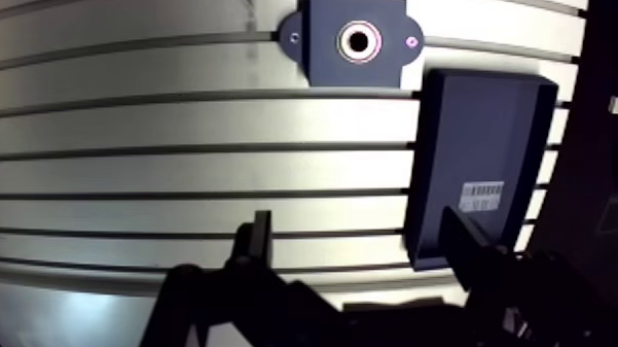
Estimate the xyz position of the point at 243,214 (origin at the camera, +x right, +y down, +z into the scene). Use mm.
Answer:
(-65, 41, 386)

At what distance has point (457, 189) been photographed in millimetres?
383

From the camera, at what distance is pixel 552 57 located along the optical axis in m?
0.333

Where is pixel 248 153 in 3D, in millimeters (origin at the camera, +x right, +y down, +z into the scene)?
(-55, -18, 354)

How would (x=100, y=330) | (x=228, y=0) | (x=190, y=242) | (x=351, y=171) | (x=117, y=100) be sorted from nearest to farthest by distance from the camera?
(x=228, y=0) < (x=117, y=100) < (x=351, y=171) < (x=190, y=242) < (x=100, y=330)

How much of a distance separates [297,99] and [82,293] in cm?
35.1

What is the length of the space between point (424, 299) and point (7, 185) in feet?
1.681

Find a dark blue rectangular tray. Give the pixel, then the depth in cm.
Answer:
(481, 133), 35.4 cm

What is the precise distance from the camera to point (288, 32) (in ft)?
0.969

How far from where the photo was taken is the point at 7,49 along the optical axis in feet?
0.914

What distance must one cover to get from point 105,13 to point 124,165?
5.71 inches

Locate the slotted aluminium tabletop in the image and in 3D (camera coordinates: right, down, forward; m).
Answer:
(164,174), at (-0.137, 0.001, 0.358)

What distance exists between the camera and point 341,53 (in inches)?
11.52

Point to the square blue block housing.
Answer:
[318, 55]

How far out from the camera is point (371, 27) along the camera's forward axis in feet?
0.929

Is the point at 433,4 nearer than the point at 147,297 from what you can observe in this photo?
Yes

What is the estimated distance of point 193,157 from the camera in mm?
352

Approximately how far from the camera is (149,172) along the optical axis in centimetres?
35.5

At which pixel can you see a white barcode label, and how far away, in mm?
(481, 197), 390 mm

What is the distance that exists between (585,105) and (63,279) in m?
1.869

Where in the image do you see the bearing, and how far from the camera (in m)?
(346,41), 0.288 m
